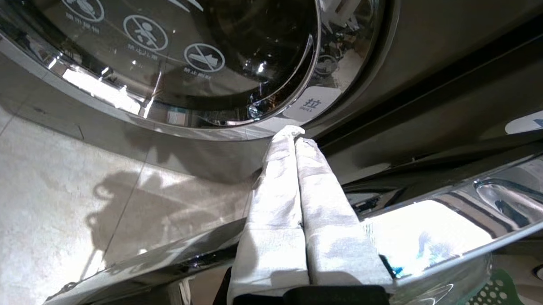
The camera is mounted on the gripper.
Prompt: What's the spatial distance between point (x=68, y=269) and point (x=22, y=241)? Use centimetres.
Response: 12.6 cm

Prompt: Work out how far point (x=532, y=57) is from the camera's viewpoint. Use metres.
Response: 0.306 m

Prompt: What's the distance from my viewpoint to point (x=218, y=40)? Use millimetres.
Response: 364 mm

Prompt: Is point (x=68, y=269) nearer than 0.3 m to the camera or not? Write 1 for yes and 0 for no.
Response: 0

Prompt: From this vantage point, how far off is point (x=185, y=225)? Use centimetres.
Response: 87.3 cm

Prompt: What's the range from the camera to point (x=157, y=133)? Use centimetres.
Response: 63.6 cm

